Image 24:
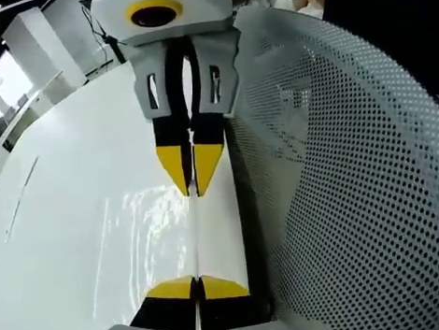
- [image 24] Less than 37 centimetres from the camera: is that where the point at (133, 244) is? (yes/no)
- yes
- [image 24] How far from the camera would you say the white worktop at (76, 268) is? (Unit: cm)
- 18.9 centimetres
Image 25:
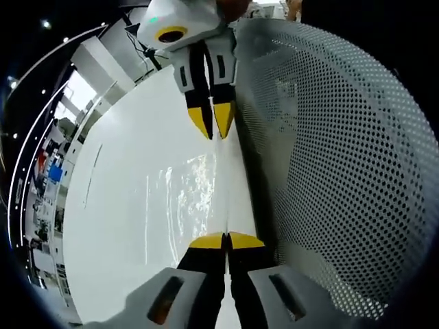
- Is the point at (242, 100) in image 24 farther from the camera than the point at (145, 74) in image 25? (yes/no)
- no
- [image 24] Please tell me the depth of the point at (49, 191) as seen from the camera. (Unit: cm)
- 30.4 centimetres
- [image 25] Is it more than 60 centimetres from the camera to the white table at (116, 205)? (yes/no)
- no
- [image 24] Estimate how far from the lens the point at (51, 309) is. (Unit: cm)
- 14.8 centimetres
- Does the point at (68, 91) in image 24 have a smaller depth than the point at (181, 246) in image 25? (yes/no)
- no
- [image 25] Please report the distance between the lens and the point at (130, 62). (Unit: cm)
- 308.5 centimetres
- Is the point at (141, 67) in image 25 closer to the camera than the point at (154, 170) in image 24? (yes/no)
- no
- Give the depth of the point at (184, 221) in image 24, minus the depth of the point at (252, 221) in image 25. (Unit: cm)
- 4.4 centimetres
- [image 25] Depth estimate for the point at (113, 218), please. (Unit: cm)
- 24.6 centimetres
